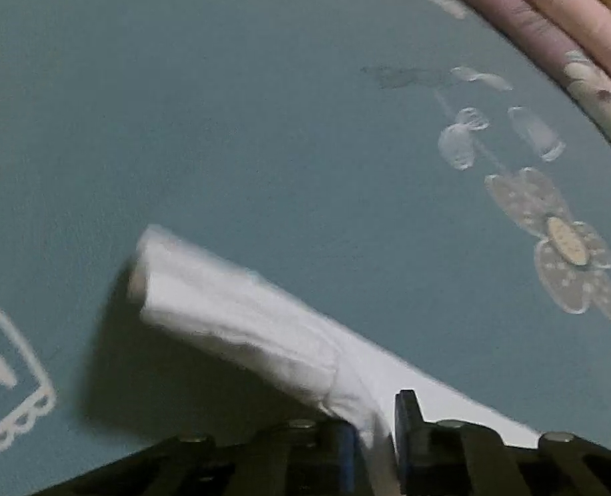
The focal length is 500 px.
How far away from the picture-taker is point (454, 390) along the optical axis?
0.225m

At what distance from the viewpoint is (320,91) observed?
350 mm

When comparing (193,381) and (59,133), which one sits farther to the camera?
(59,133)

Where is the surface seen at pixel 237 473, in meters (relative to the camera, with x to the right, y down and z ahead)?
(-0.013, 0.039, 0.081)

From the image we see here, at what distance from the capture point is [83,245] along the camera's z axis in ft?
0.627

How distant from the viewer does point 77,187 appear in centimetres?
20.7

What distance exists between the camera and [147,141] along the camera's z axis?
0.243 meters

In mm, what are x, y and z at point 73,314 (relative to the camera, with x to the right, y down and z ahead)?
(-87, 23, 171)

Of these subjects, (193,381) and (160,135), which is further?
(160,135)

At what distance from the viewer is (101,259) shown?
191 mm

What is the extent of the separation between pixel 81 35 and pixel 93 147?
0.362 feet

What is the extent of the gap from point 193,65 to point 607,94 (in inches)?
30.97

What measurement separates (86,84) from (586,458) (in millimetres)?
280

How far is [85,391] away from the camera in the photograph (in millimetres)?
155

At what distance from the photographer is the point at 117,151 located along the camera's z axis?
230 millimetres

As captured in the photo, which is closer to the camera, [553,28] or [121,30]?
[121,30]

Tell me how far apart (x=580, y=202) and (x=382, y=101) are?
25.6cm
